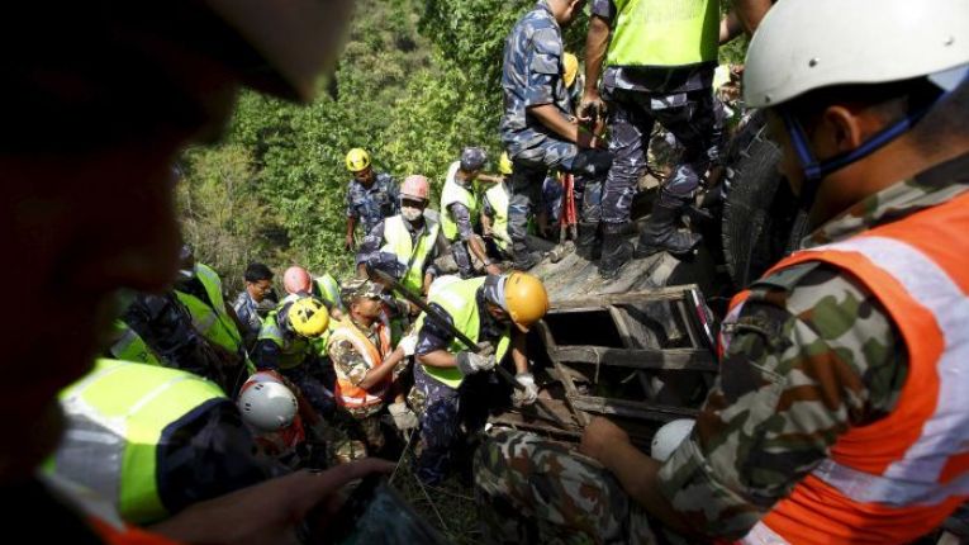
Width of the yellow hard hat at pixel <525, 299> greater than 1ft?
No
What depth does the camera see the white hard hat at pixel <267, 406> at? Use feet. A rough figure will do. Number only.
12
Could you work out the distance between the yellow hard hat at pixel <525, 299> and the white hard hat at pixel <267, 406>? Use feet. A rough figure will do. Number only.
4
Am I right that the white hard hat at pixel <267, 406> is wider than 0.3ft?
Yes
